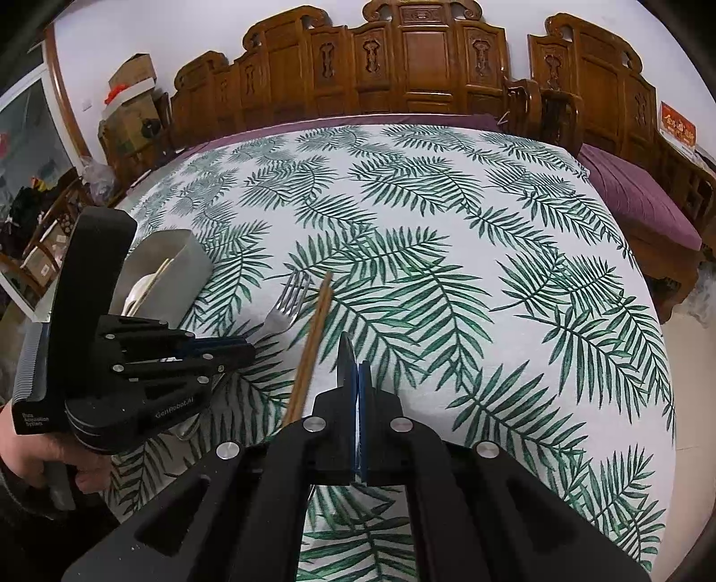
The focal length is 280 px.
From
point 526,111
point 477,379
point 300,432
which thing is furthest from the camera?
point 526,111

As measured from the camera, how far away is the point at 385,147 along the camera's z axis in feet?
1.455

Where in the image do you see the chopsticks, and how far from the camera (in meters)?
(313, 340), 0.214 meters

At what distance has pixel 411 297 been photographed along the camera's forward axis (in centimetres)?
22.5

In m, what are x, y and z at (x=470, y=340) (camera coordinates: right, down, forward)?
(0.085, 0.028, 0.192)

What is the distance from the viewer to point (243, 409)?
18.4 centimetres

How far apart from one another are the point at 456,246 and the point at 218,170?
576 mm

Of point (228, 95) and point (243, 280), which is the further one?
point (228, 95)

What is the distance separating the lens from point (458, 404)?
16.5 centimetres

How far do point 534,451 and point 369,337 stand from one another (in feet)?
0.486

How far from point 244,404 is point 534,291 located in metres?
0.258

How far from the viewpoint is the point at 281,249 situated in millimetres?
293

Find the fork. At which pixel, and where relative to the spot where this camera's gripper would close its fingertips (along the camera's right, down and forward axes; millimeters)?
(288, 305), offset (-61, -34, 111)

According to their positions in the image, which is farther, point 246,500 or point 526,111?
point 526,111

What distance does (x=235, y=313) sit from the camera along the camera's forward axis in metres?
0.244

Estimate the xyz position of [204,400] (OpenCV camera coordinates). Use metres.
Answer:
(-0.082, 0.053, 0.127)

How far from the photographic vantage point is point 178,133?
1.426 metres

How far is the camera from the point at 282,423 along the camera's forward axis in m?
0.174

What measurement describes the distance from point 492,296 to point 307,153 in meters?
0.447
